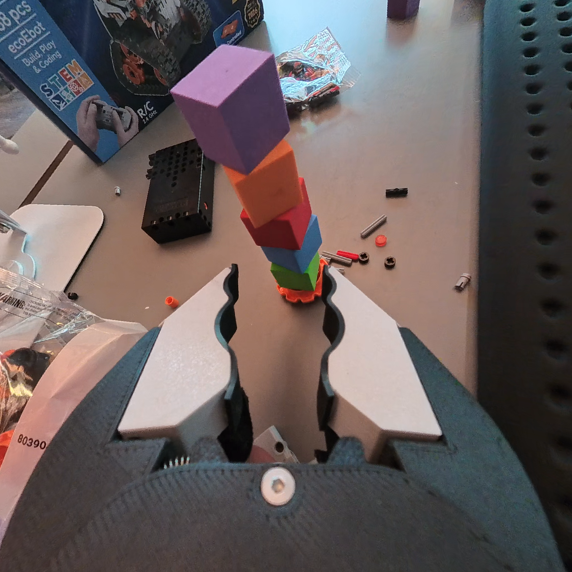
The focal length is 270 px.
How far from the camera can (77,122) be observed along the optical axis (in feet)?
1.013

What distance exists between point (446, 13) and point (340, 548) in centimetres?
45.5

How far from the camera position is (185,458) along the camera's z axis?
0.208 ft

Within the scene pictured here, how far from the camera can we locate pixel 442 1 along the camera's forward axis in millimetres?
320

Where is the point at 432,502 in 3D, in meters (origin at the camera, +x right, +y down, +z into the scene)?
(0.025, 0.038, 0.046)

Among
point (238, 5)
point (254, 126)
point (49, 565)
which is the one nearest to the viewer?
point (49, 565)

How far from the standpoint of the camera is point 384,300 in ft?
0.604

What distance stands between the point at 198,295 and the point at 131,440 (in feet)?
0.188

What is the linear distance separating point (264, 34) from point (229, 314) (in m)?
0.461

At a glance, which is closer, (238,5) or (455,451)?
(455,451)

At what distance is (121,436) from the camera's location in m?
0.059

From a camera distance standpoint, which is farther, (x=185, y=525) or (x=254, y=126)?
(x=254, y=126)

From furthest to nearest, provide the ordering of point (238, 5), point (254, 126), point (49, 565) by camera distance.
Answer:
point (238, 5) → point (254, 126) → point (49, 565)

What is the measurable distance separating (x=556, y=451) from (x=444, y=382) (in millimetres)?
96

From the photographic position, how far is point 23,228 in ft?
1.008

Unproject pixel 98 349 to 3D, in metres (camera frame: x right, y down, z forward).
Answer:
(-0.128, 0.043, 0.179)

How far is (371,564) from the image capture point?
1.54 inches

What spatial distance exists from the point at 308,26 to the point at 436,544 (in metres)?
0.502

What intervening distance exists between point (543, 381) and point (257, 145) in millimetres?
164

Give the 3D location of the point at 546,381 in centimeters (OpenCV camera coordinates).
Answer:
(12.1, 4.5, 12.8)

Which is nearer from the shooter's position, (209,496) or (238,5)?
(209,496)

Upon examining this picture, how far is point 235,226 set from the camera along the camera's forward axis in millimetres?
248

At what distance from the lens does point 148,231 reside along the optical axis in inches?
9.64
